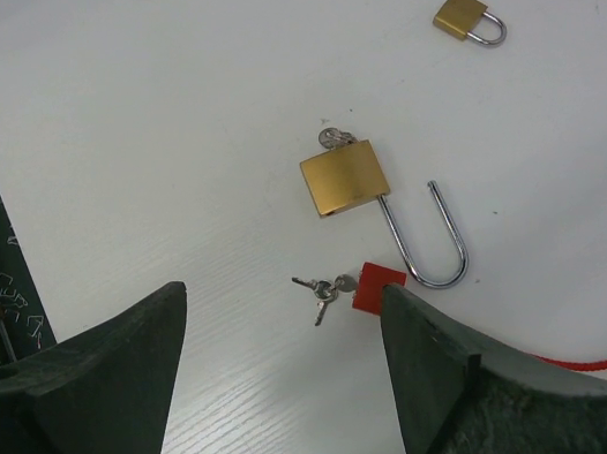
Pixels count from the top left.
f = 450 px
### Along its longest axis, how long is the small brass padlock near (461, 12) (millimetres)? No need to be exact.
58

